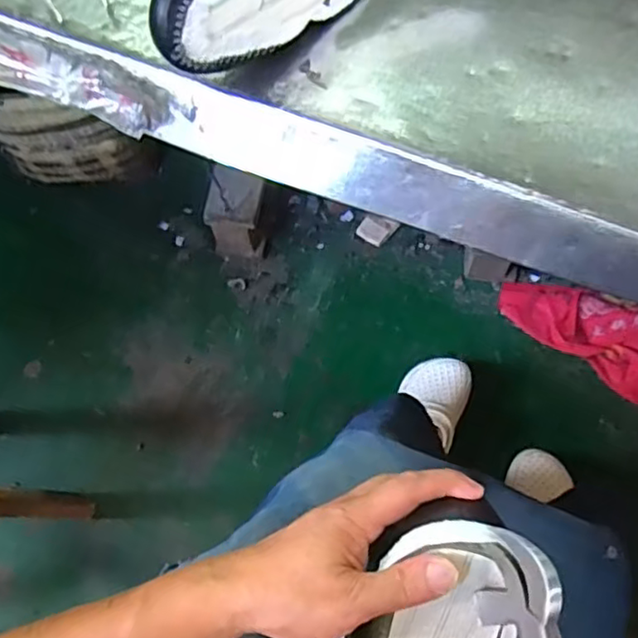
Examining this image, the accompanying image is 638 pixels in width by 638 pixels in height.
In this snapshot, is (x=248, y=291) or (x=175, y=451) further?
(x=248, y=291)

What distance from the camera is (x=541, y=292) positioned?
3.904ft

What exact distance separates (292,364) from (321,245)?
251mm

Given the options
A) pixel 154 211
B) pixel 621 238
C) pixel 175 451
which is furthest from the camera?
pixel 154 211

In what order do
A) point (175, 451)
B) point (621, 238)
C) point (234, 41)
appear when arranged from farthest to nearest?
point (175, 451) → point (234, 41) → point (621, 238)

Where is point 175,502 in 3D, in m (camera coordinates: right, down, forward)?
(-0.252, 0.325, 1.071)

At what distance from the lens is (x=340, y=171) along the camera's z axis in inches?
19.01

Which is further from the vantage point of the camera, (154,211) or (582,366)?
(154,211)

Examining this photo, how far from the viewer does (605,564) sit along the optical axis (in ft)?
1.663

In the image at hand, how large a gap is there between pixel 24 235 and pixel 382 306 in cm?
73.9

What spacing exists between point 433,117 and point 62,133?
0.953 m

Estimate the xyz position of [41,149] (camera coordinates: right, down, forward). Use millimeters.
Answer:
(-514, -301, 1235)

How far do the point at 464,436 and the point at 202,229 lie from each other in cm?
64.6

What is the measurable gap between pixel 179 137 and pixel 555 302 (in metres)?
0.857

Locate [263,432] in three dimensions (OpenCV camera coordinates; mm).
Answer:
(-98, 207, 1098)

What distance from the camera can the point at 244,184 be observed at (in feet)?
3.809

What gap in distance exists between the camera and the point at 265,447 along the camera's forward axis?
1083mm

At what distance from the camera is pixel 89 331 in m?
1.290

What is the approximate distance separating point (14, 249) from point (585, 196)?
1183 mm

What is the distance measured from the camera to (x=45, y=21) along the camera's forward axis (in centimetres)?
53.6

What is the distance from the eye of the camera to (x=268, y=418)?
1.111 metres

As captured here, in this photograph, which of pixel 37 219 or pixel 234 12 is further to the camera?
pixel 37 219

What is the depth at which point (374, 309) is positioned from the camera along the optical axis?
1.205 m
